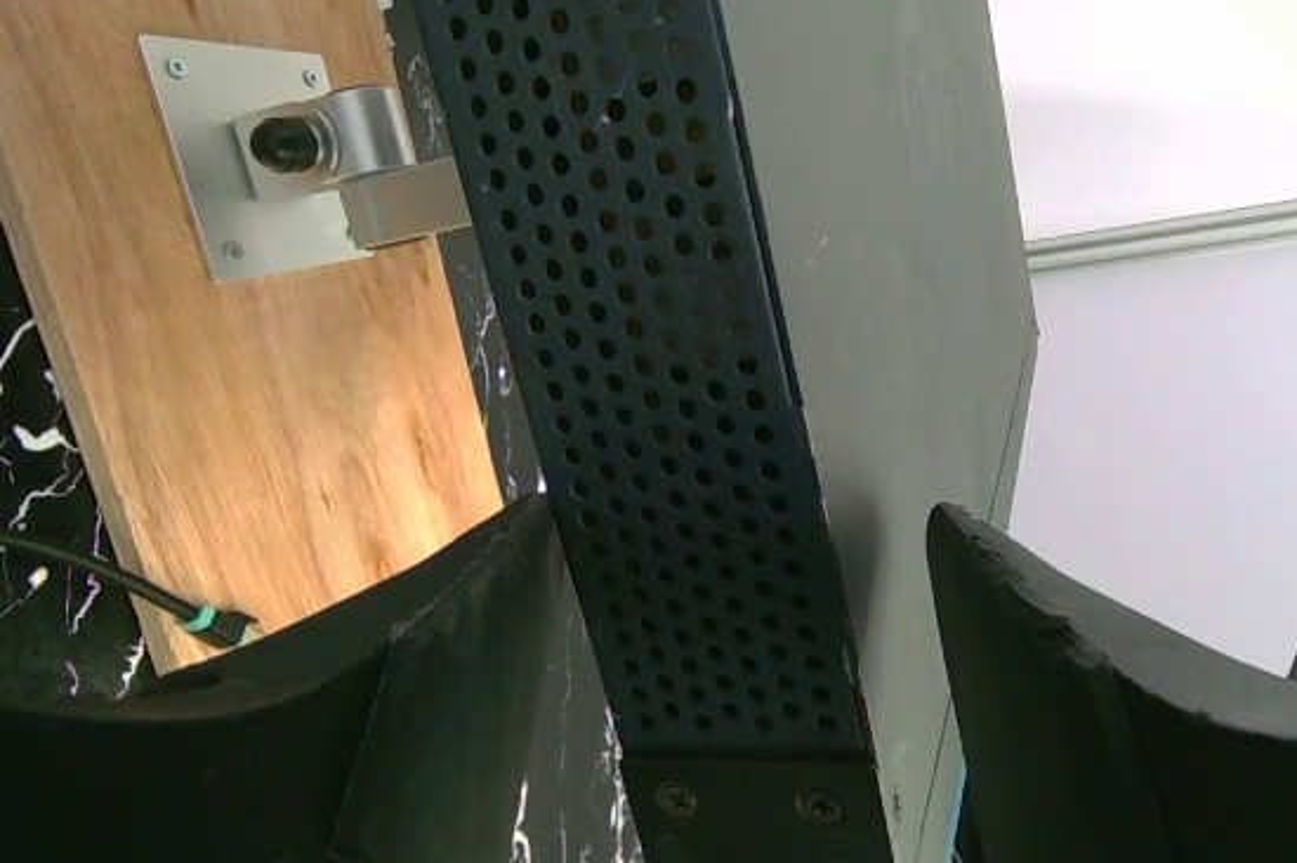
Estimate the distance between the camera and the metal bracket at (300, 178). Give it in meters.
0.392 m
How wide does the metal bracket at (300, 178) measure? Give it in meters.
0.091 m
